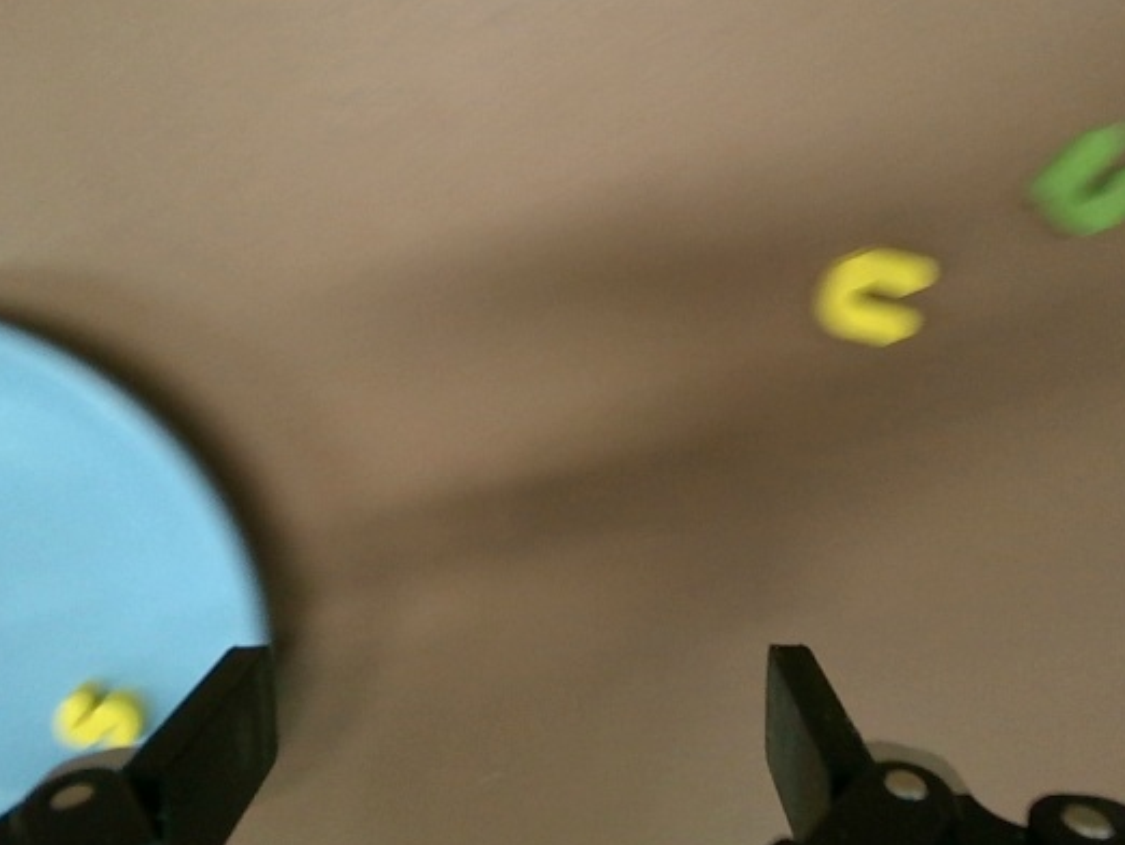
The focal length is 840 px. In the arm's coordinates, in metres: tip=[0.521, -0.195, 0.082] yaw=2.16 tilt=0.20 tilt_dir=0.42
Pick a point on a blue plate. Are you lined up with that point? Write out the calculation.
Blue plate: at (9, 509)
Spot straight below the gripper: (551, 469)
Offset right in the image ≈ -0.164 m
Offset up in the image ≈ -0.010 m
Image right, in the arm's axes = (cos(yaw), sin(yaw)) = (cos(2.16), sin(2.16)) = (-0.556, 0.831)
Image up, in the arm's axes = (-sin(yaw), cos(yaw)) = (-0.831, -0.556)
Move = offset right * image right + offset up * image up = -0.164 * (-0.556, 0.831) + (-0.010) * (-0.831, -0.556) = (0.099, -0.131) m
Target = tip + move = (0.521, -0.195) + (0.099, -0.131) = (0.620, -0.326) m
Distance to move = sqrt(0.099^2 + (-0.131)^2) = 0.164 m
Lined up (within 0.02 m)? 0.164 >= 0.02, so no
